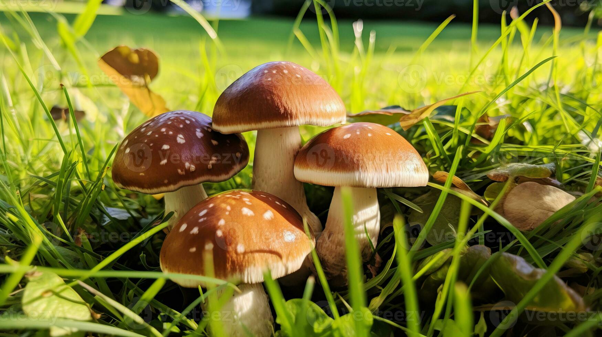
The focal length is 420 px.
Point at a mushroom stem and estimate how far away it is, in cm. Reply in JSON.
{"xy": [282, 170], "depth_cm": 27.1}
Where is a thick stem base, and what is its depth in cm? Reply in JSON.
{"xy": [337, 231], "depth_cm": 24.7}
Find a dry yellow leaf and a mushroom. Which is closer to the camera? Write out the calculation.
Dry yellow leaf: pixel (424, 112), depth ≈ 25.3 cm
Mushroom: pixel (278, 122), depth ≈ 23.0 cm
Depths: 23.0 < 25.3
Answer: mushroom
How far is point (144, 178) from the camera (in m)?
0.23
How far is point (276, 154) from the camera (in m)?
0.27
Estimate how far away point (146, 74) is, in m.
0.32
